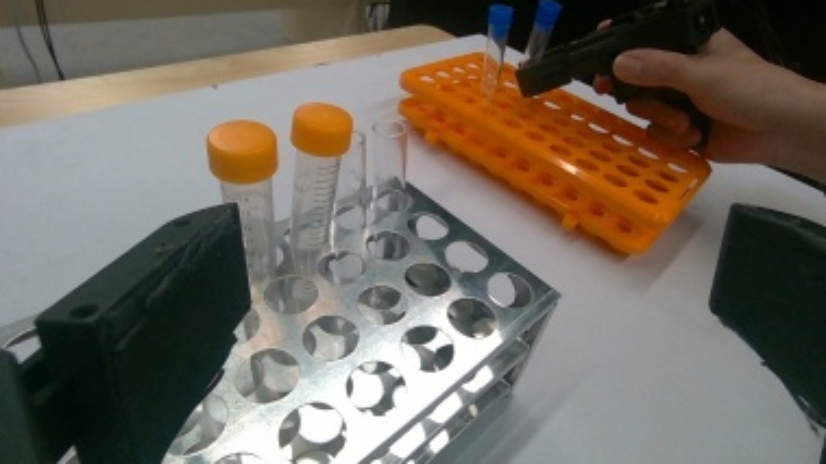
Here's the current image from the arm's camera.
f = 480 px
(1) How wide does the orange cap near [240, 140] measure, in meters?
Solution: 0.019 meters.
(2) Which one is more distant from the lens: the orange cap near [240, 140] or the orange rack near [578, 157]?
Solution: The orange rack.
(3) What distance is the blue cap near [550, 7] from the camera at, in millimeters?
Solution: 349 millimeters.
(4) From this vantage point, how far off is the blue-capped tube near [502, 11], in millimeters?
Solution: 327 millimeters.
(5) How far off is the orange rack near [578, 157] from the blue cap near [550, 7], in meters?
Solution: 0.114 meters.
